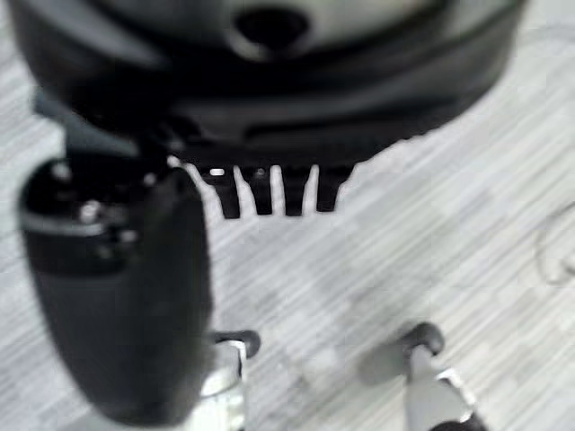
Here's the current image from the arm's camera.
**Question:** what is distance of point (317, 418) to the camera
**Answer:** 54.8 centimetres

**Question:** What's the depth of point (145, 386) in this frame?
**Answer:** 14.6 centimetres

**Question:** Camera distance of point (6, 120)?
**Answer:** 54.2 centimetres

